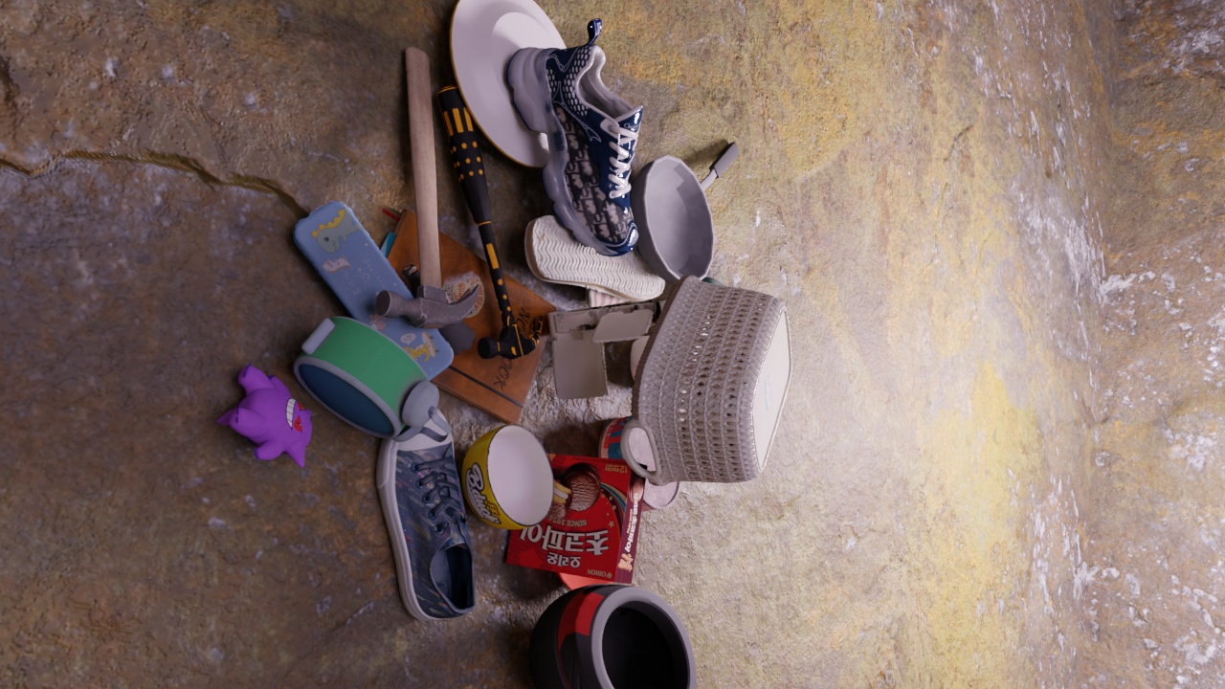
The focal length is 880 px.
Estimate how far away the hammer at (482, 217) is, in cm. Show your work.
Edges: (458, 89), (503, 357)
Physical size across the line of sight ≈ 31.3 cm
Size in the image = √((503 - 458)² + (357 - 89)²) = 272 px
Distance = focal length · physical size / size in the image = 880 · 31.3 / 272 = 101.3 cm
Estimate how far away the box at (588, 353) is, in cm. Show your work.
Edges: (548, 316), (657, 316)
Physical size across the line of sight ≈ 13.0 cm
Size in the image = 657 - 548 = 109 px
Distance = focal length · physical size / size in the image = 880 · 13.0 / 109 = 105.0 cm
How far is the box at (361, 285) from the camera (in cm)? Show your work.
Edges: (312, 212), (438, 375)
Physical size across the line of sight ≈ 21.2 cm
Size in the image = √((438 - 312)² + (375 - 212)²) = 206 px
Distance = focal length · physical size / size in the image = 880 · 21.2 / 206 = 90.6 cm
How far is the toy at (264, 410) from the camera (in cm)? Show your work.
Edges: (217, 420), (304, 460)
Physical size across the line of sight ≈ 9.1 cm
Size in the image = √((304 - 217)² + (460 - 420)²) = 96 px
Distance = focal length · physical size / size in the image = 880 · 9.1 / 96 = 83.4 cm
